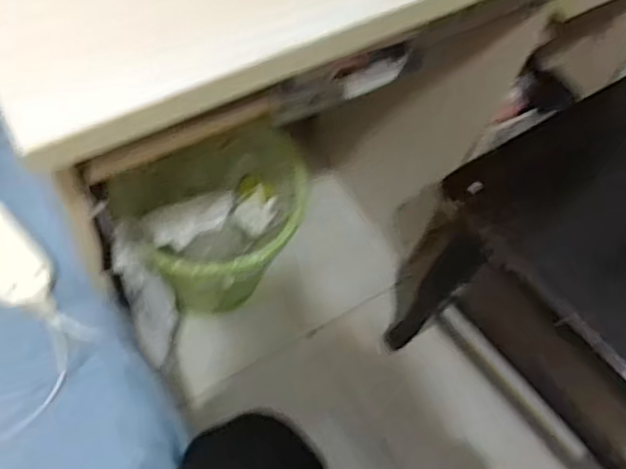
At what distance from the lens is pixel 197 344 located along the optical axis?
106.1 cm

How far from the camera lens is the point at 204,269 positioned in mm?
829

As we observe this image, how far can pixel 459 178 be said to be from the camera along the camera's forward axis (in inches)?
30.27

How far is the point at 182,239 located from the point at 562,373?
0.531 metres

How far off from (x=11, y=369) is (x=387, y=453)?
618mm

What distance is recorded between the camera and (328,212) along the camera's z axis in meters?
1.228

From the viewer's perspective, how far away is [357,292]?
1241mm

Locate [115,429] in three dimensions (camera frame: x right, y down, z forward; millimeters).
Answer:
(-165, 160, 538)

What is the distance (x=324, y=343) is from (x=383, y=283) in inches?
7.78

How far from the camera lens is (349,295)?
1254mm

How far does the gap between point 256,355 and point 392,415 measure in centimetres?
23.3

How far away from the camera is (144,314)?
2.346 feet

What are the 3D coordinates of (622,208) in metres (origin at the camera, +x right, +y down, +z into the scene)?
(0.350, -0.031, 0.801)

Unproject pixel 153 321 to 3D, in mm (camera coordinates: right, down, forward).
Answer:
(-177, 94, 709)

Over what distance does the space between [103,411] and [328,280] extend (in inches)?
29.74

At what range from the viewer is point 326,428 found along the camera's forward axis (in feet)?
3.483

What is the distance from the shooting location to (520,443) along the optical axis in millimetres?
1098
